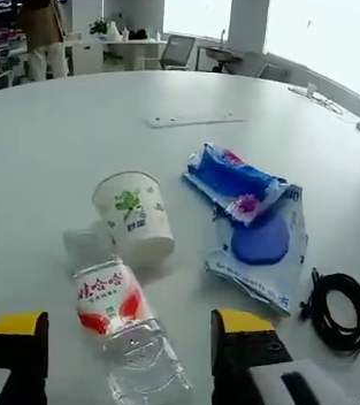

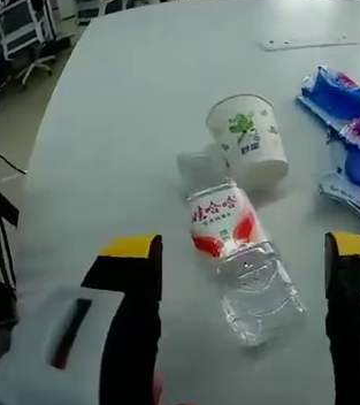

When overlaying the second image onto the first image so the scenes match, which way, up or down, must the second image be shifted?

down

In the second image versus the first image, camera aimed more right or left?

left

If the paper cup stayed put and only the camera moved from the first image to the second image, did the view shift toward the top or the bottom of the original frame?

the bottom

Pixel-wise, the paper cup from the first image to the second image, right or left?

right

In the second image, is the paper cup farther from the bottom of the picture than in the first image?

yes

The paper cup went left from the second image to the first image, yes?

yes

